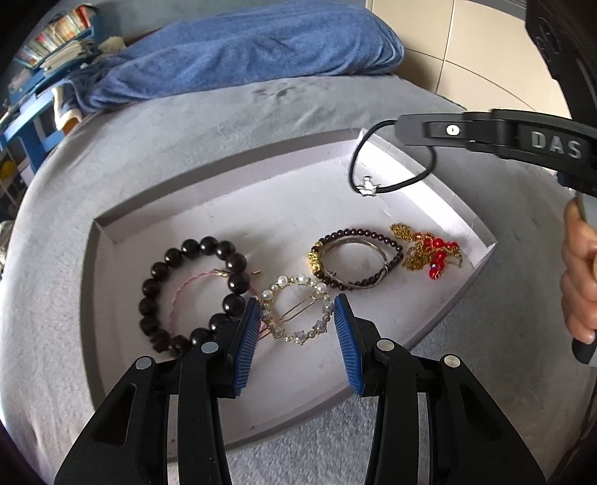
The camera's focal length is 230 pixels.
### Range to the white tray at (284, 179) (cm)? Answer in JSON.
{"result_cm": 22}

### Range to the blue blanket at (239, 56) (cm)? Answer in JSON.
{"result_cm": 55}

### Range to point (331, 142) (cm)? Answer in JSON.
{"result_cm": 23}

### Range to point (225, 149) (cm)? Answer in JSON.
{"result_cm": 27}

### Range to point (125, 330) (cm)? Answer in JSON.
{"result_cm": 12}

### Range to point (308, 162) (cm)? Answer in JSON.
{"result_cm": 23}

